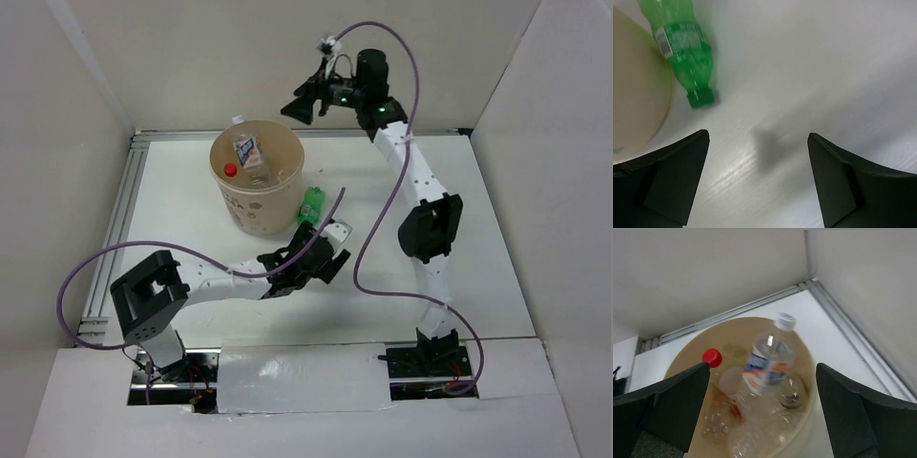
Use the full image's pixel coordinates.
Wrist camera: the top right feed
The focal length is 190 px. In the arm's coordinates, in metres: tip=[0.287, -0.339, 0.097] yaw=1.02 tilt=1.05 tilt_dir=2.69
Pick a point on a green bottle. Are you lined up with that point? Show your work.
Green bottle: at (684, 42)
Where the gripper would land if lowered straight down: (771, 139)
Offset right in the image ≈ -0.090 m
Offset up in the image ≈ 0.104 m
Image right, in the arm's axes = (cos(yaw), sin(yaw)) = (cos(1.02), sin(1.02)) = (0.523, 0.852)
Image up, in the arm's axes = (-sin(yaw), cos(yaw)) = (-0.852, 0.523)
Move = offset right * image right + offset up * image up = -0.090 * (0.523, 0.852) + 0.104 * (-0.852, 0.523) = (-0.136, -0.022) m
Target = tip + move = (0.287, -0.339) + (-0.136, -0.022) = (0.151, -0.361) m
Length of the move = sqrt((-0.136)^2 + (-0.022)^2) = 0.138 m
Lined up (within 0.02 m)? 0.138 >= 0.02, so no
